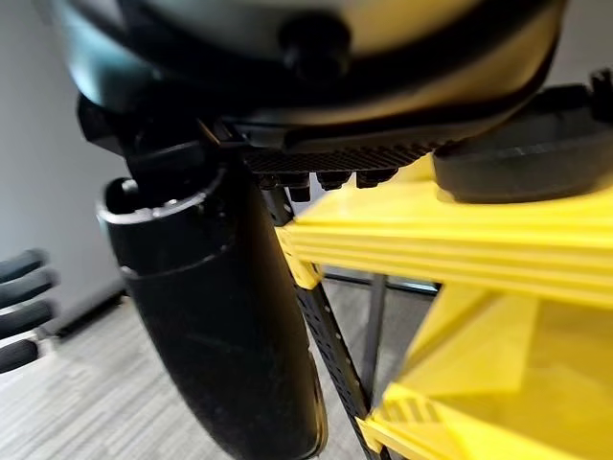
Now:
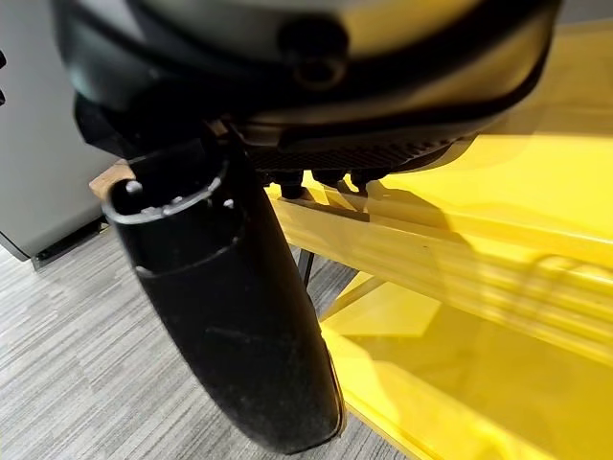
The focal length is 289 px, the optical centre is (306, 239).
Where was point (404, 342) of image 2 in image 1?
[503, 398]
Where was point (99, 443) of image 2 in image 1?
out of view
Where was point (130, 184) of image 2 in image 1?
on the gripper
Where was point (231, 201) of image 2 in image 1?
moved
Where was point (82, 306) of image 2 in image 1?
[107, 385]
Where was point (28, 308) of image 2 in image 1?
[46, 390]
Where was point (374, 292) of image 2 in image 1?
[449, 345]
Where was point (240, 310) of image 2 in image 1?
on the gripper
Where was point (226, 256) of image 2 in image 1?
on the gripper
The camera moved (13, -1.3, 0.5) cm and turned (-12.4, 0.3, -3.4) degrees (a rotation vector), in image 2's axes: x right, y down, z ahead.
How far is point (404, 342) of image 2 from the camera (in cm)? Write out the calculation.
Same point in image 1: (503, 398)
Lens distortion: small
Corrected for the turn = (503, 398) rotated by (12.4, -0.3, 3.4) degrees = (476, 334)
Parallax in x = 476 - 404 = 72 px
Pixels from centre = 476 - 306 = 170 px
Depth = (focal length × move right - pixels from centre × move ahead) / parallax = (289 × 13 - 170 × 0.5) / 72 = (3757 - 85) / 72 = 3672 / 72 = 51.0 cm
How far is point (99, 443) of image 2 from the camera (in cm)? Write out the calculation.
Same point in image 1: out of view, so can't triangulate
Estimated depth ≈ 74.5 cm
